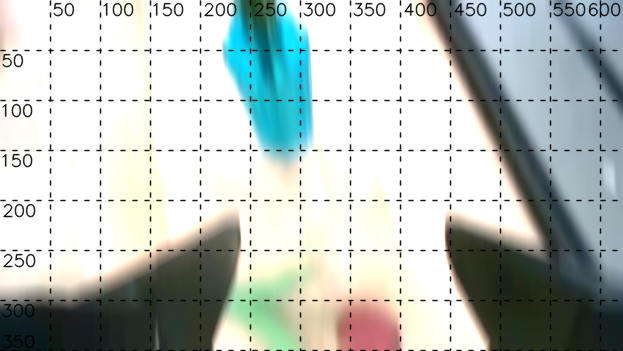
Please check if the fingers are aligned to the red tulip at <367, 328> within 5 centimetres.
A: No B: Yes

A

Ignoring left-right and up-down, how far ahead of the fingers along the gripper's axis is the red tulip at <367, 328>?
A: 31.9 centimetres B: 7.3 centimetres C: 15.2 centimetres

B

